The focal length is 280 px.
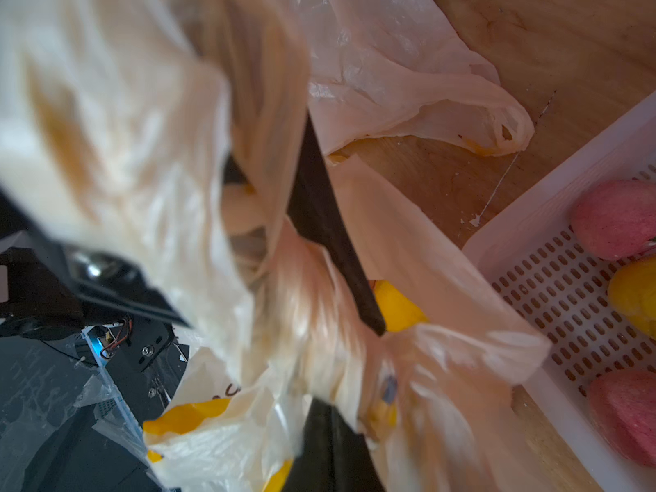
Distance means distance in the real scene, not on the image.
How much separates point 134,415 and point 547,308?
51.4 cm

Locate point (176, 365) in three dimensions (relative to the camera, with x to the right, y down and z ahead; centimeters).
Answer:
(-20.1, 14.8, 37.3)

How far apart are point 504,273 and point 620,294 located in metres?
0.088

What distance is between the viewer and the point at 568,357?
0.266 metres

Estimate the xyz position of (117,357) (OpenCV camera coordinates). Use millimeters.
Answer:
(-288, 143, 386)

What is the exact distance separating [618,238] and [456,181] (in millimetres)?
149

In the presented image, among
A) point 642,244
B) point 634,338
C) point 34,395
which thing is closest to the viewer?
point 642,244

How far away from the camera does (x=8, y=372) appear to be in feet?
1.460

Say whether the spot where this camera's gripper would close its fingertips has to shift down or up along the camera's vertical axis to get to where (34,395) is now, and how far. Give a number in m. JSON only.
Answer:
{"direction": "down", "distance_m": 0.160}

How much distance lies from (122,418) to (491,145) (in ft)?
1.889

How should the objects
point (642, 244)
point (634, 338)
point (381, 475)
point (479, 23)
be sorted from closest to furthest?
point (381, 475), point (642, 244), point (634, 338), point (479, 23)

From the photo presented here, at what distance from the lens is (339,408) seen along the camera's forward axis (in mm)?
78

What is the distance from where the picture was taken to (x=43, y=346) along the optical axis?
1.440 ft

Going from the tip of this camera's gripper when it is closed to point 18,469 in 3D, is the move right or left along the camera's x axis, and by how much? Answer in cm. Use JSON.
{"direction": "left", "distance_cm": 44.5}

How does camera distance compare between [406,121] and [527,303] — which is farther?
[406,121]

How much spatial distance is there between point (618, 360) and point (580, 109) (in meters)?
0.250

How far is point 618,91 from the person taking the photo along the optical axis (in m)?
0.298

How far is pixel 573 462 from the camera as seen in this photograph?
25.7 cm

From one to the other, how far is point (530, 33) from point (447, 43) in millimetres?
98

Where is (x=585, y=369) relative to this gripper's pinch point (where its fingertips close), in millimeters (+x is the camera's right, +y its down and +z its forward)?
(244, 61, 165)

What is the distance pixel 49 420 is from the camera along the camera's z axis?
410mm

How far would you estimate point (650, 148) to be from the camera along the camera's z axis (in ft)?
0.895

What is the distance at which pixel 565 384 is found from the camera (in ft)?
0.858

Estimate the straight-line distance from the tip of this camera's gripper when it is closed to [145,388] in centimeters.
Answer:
39.5

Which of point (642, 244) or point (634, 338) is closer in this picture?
point (642, 244)

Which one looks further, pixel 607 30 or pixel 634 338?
pixel 607 30

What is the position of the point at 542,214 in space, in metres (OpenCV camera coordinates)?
(0.189, -0.026, 0.238)
